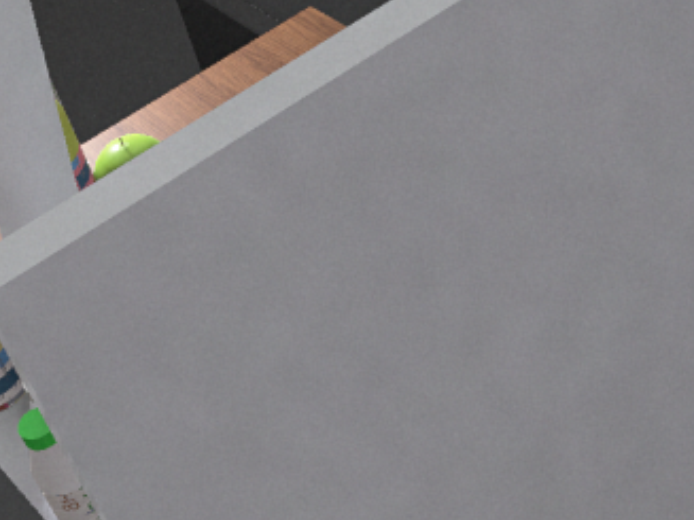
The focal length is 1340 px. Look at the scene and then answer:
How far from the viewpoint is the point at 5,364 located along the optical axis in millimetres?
1129

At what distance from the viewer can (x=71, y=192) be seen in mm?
1027

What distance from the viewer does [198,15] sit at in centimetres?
275.1

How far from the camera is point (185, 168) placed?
1.347 ft

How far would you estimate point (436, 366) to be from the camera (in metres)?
0.526

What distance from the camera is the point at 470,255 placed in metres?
0.506
